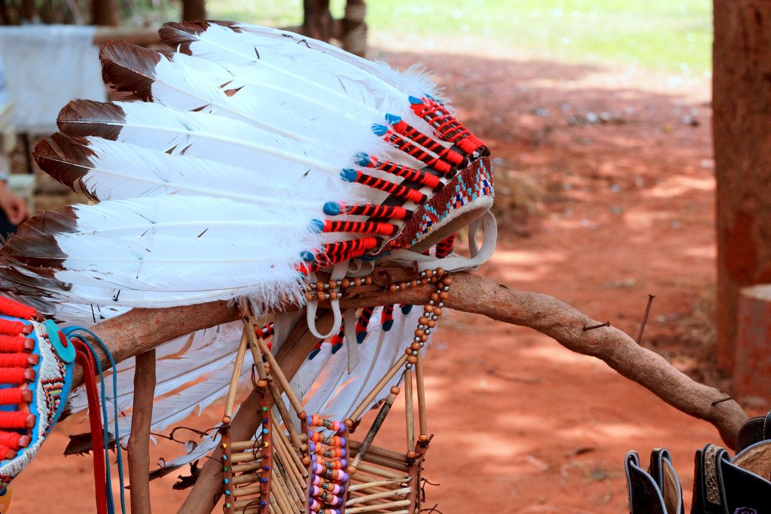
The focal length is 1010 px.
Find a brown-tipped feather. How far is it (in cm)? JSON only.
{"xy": [187, 33], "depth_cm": 103.7}
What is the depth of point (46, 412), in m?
0.907
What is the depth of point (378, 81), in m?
1.076
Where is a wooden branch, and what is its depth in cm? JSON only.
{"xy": [468, 300], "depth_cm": 111.6}
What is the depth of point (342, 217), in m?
1.019
